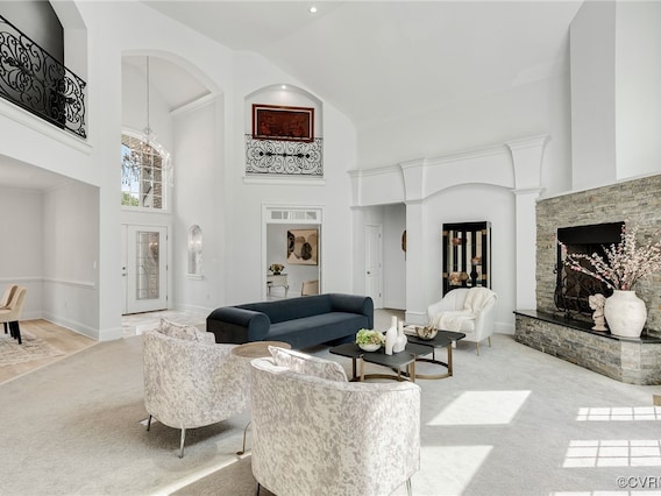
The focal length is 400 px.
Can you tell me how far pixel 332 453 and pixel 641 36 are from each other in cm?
624

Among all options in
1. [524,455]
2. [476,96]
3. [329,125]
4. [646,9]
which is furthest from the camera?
[329,125]

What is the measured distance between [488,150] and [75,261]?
24.9 ft

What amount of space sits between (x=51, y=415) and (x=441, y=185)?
272 inches

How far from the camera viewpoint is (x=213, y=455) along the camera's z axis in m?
2.77

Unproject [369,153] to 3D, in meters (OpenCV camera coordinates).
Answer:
(0.88, -2.16, 9.12)

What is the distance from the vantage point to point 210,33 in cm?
793

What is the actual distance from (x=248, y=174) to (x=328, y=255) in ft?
8.30

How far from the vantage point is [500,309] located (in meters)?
7.19

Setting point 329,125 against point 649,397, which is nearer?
point 649,397

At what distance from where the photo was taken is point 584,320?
557cm

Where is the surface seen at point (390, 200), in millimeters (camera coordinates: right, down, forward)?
(1277, -1014, 8614)

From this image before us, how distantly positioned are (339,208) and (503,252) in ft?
11.8

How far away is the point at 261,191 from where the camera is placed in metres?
8.65

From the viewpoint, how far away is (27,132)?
15.3ft

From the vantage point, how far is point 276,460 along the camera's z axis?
6.80 feet

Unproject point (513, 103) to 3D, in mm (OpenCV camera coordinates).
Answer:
(3205, -2542, 7112)

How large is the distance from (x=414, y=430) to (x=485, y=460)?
943mm

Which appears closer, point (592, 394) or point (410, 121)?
point (592, 394)

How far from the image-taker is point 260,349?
2.96 metres

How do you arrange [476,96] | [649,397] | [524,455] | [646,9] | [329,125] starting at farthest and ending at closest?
[329,125], [476,96], [646,9], [649,397], [524,455]

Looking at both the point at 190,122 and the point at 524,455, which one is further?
the point at 190,122

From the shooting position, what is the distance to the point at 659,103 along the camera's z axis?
201 inches
